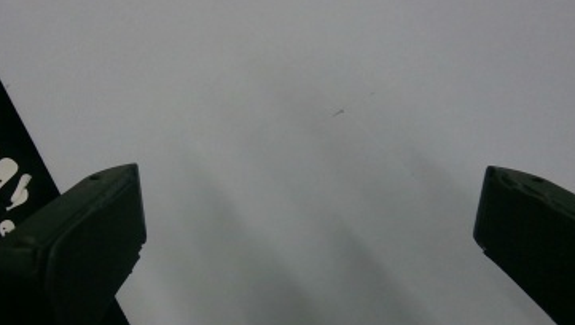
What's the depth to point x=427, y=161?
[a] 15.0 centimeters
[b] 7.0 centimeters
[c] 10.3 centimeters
a
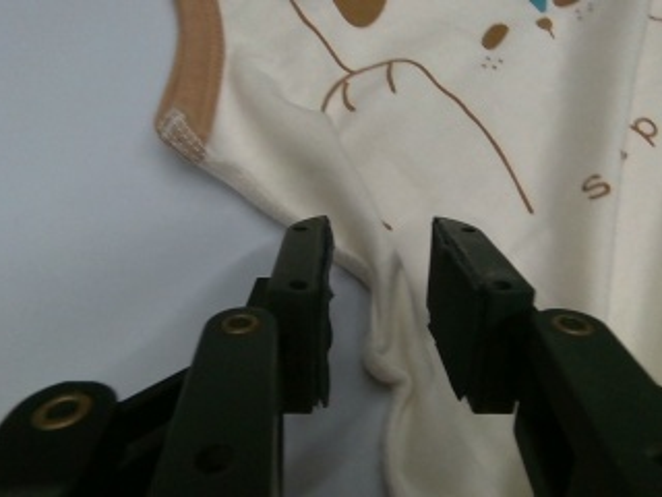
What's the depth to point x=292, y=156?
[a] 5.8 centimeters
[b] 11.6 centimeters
b
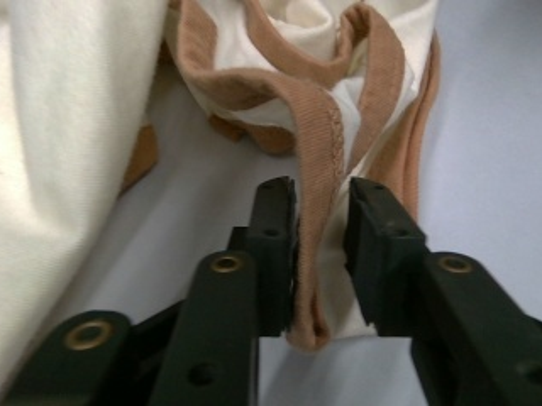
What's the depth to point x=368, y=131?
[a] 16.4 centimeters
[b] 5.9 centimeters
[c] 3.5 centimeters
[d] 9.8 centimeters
d
